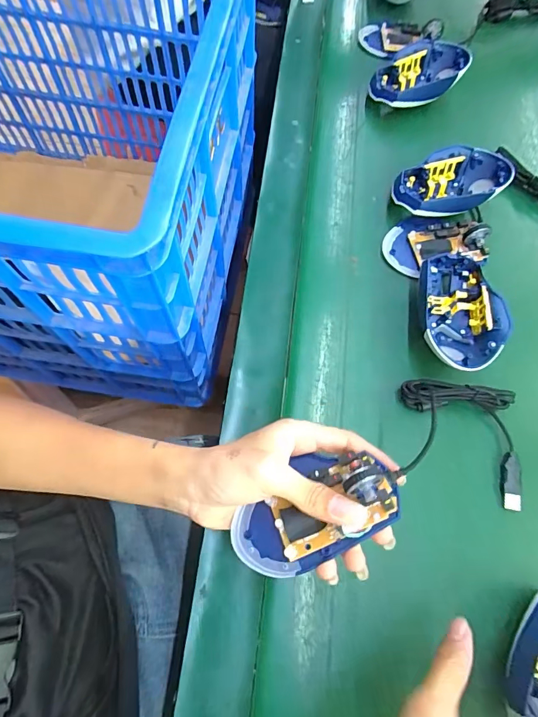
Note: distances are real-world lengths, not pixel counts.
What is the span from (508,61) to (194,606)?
822 mm

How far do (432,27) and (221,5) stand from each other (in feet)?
1.132

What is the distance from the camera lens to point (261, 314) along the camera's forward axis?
394 mm

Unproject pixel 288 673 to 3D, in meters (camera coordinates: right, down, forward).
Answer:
(0.014, 0.228, 0.292)

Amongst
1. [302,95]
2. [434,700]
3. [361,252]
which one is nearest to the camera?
[434,700]

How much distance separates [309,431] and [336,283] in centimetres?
18.0

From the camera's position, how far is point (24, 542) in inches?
12.70

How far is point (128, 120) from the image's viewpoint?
0.688m

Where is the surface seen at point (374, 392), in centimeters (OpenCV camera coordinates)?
(9.8, 3.2, 37.4)

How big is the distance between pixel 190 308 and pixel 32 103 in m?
0.572

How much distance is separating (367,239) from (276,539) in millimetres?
309

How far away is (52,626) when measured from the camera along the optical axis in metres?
0.298

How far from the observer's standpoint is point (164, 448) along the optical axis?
29.5cm

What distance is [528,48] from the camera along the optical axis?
2.004 feet

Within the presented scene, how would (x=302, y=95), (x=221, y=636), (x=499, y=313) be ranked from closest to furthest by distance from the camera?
(x=221, y=636), (x=499, y=313), (x=302, y=95)

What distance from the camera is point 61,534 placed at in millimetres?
339

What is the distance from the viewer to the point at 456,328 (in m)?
0.386

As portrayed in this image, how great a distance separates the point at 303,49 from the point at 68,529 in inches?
24.88

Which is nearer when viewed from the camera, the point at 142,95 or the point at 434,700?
the point at 434,700

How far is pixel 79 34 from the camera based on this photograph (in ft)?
1.883

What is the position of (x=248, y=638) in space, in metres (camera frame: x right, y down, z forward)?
(-0.015, 0.207, 0.299)

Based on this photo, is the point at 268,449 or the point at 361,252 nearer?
the point at 268,449

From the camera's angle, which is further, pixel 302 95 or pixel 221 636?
pixel 302 95
